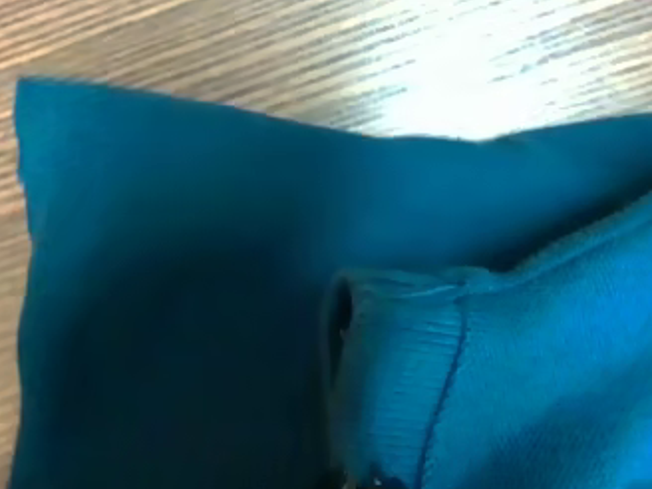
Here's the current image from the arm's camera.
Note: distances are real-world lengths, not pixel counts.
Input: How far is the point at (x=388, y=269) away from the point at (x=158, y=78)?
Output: roughly 9.3 centimetres
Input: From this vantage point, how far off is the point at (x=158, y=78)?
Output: The depth is 20.6 centimetres.
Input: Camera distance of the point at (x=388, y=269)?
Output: That's 20.4 centimetres.
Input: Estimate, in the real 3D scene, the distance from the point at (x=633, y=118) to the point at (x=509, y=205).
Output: approx 4.8 centimetres
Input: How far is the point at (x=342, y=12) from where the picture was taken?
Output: About 20.2 centimetres.
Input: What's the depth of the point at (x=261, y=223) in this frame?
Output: 20.9 centimetres or so.
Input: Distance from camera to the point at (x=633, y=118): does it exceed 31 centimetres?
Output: no
